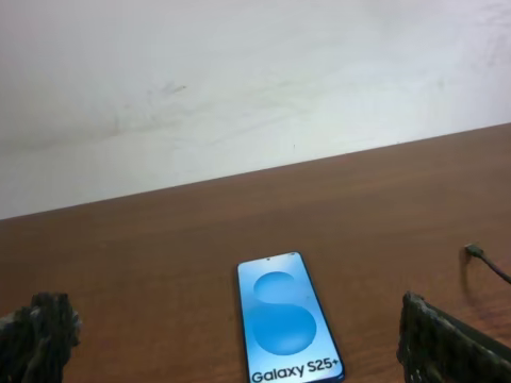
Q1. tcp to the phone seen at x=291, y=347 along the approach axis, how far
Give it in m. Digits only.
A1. 0.130

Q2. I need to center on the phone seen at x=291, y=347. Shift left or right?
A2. right

